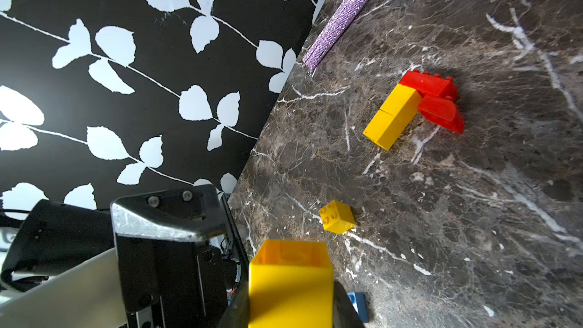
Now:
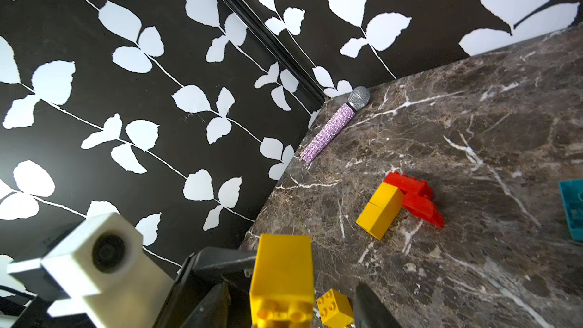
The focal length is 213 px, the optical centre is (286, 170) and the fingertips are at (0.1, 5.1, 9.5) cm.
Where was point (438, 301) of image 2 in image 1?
[442, 208]
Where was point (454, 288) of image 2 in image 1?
[462, 195]
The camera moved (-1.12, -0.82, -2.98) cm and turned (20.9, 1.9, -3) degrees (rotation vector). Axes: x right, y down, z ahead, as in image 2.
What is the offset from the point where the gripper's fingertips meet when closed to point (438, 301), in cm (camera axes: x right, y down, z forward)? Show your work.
Same point in image 1: (442, 208)
Lens distortion: small, but non-square pixels can throw off triangulation
Depth by eye ≈ 24.4 cm
Right of the camera ≈ 17.4 cm
Down from the camera ≈ 14.0 cm
Offset = (right, down, depth) − fingertips = (17.4, 14.0, 24.4) − (0.1, 5.1, 9.5) = (17.3, 8.9, 14.9) cm
Would the fingertips close on that exact spot? no
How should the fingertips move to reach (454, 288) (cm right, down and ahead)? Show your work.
Same point in image 1: (462, 195)
Lens distortion: small, but non-square pixels can throw off triangulation
Depth by eye ≈ 23.9 cm
Right of the camera ≈ 18.9 cm
Down from the camera ≈ 12.4 cm
Offset = (right, down, depth) − fingertips = (18.9, 12.4, 23.9) − (0.1, 5.1, 9.5) = (18.8, 7.3, 14.4) cm
Would the fingertips close on that exact spot? no
